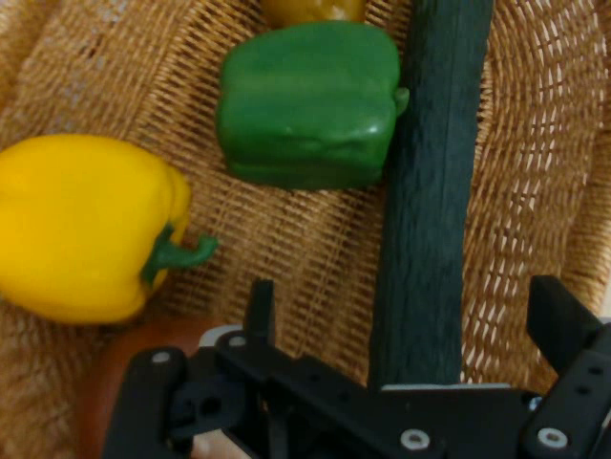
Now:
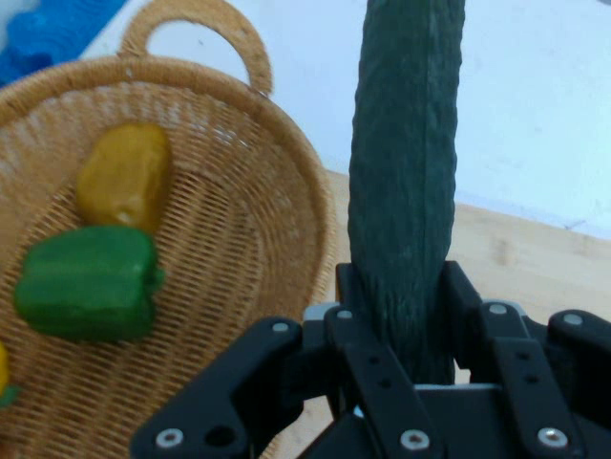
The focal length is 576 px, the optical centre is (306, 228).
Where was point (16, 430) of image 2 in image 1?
[191, 294]
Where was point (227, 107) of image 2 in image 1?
out of view
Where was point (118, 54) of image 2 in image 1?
out of view
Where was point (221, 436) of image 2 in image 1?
on the gripper
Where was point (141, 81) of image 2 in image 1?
out of view
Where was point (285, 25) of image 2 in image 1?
out of view
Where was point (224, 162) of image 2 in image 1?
out of view
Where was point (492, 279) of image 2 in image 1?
out of view
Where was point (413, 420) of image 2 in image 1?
on the gripper
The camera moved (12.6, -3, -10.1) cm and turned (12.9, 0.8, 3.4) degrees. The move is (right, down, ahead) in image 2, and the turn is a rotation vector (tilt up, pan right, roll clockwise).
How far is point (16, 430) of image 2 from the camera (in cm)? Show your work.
Same point in image 1: (191, 294)
Lens distortion: small
Corrected for the turn = (191, 294) rotated by (-12.9, -0.8, -3.4) degrees = (184, 439)
Parallax in x = 184 − 16 = 168 px
Pixels from centre = 184 − 306 = -122 px
Depth = (focal length × move right − pixels from centre × move ahead) / parallax = (576 × 12.6 − (-122) × (-10.1)) / 168 = (7257.6 − 1232.2) / 168 = 6025.4 / 168 = 35.9 cm
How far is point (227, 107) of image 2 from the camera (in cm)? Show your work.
Same point in image 1: out of view, so can't triangulate
Depth by eye ≈ 41.6 cm
